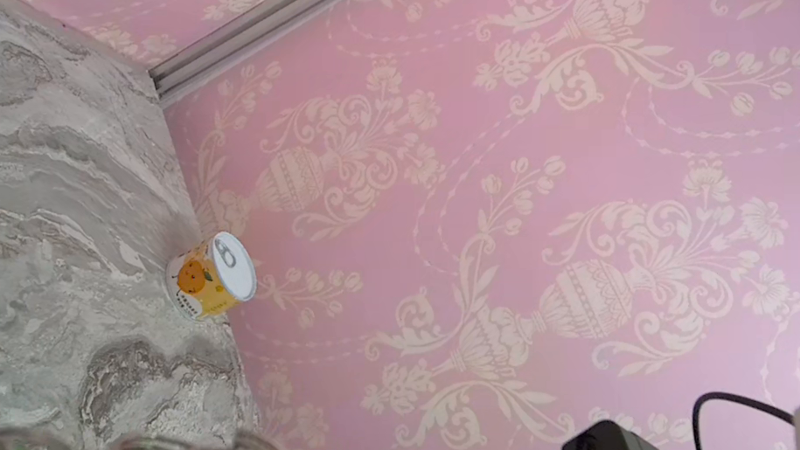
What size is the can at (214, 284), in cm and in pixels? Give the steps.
Real size ≈ 7.1 cm
Endpoints: (195, 247), (227, 310)
Apparent size = sqrt((227 - 195)^2 + (310 - 247)^2) = 71 px
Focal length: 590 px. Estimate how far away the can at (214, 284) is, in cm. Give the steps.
Depth = focal length * real size / apparent size = 590 * 7.1 / 71 = 59.0 cm
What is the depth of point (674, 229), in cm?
64.2
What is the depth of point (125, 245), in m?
0.587
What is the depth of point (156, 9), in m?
0.717
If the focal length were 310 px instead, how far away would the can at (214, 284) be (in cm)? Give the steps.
Depth = focal length * real size / apparent size = 310 * 7.1 / 71 = 31.0 cm
